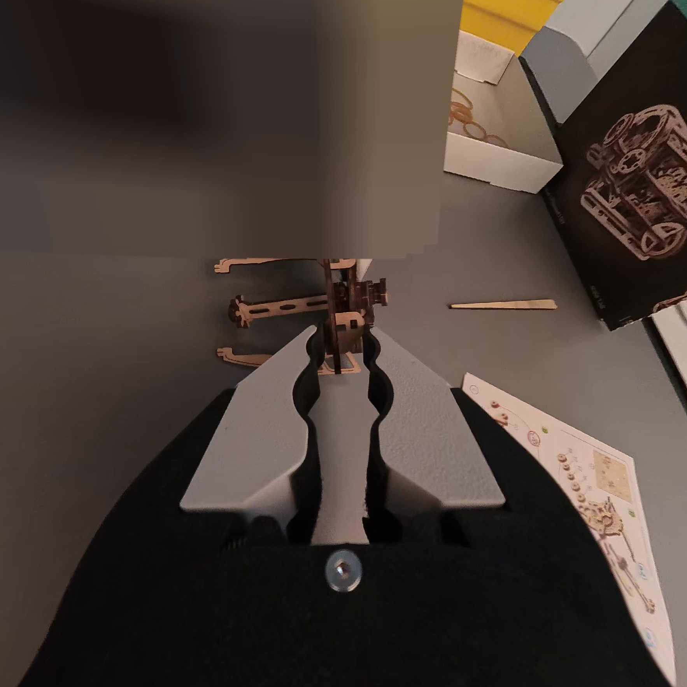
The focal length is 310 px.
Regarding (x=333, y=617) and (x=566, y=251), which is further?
(x=566, y=251)

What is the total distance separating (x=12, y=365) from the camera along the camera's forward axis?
5.73 inches

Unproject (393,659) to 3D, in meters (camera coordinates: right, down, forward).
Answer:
(0.007, 0.042, 0.040)

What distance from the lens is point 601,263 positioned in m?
0.269

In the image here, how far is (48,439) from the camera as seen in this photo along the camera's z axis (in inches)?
5.44

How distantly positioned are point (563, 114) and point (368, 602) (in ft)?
1.913

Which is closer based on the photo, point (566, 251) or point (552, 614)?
point (552, 614)

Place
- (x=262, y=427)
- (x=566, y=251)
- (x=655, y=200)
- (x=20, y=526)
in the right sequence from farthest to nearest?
(x=566, y=251) > (x=655, y=200) > (x=20, y=526) > (x=262, y=427)

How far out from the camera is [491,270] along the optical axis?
26.0 cm

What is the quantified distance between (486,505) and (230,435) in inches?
2.38

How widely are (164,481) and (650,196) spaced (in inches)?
13.68

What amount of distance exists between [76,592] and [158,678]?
0.076ft

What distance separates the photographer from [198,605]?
46 mm

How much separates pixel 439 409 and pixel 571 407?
20.0cm

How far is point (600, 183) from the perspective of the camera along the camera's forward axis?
269 millimetres

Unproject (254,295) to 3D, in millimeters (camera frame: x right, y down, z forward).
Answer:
(-54, -29, 193)

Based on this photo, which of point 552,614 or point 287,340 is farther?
point 287,340

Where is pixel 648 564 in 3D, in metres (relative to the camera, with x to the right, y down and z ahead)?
(0.183, 0.133, 0.181)

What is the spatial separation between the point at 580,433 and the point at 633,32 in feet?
11.769

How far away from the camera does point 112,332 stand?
16.3cm

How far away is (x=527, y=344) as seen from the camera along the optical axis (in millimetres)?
238

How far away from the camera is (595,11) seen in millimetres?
2231

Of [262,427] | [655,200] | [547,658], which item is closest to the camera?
[547,658]
